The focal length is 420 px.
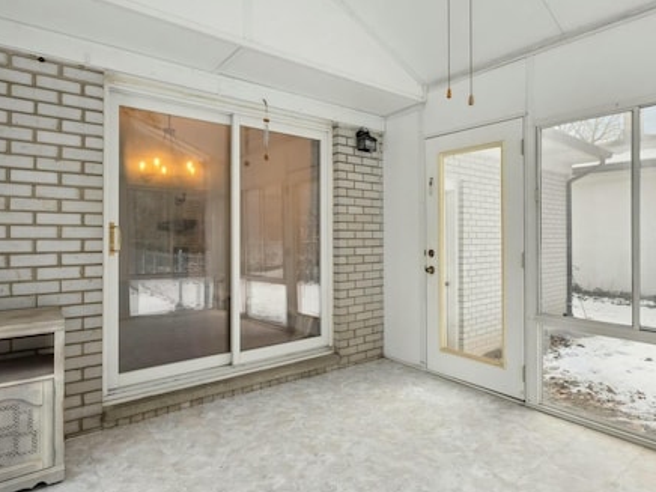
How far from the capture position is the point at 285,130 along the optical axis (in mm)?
4071

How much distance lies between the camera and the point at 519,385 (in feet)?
10.8

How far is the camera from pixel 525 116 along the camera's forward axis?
3.22m

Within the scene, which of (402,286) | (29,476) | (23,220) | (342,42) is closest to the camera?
(29,476)

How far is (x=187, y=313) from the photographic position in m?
3.60

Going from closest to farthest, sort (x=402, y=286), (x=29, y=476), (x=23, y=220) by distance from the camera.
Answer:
(x=29, y=476) < (x=23, y=220) < (x=402, y=286)

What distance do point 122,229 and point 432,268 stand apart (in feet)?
8.85

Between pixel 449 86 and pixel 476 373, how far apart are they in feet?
8.39

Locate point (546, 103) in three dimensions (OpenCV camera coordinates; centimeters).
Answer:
(167, -109, 309)

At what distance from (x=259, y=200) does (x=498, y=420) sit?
8.82 feet

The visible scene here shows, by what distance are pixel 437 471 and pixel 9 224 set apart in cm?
300

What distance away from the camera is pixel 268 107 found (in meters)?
3.81

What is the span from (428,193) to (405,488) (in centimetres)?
268

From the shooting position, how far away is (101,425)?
9.95ft

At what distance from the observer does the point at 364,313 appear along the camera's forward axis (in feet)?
14.7

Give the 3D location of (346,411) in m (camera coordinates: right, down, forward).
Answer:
(0.15, 1.27, 3.24)

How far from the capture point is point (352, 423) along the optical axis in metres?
3.03

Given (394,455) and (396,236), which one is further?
(396,236)

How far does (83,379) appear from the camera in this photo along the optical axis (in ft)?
9.79

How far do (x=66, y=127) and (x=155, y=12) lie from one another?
3.19ft

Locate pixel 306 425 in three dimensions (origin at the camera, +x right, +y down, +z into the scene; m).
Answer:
(-0.15, 1.28, 3.03)

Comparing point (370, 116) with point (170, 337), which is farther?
point (370, 116)

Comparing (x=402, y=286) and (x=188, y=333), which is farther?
(x=402, y=286)
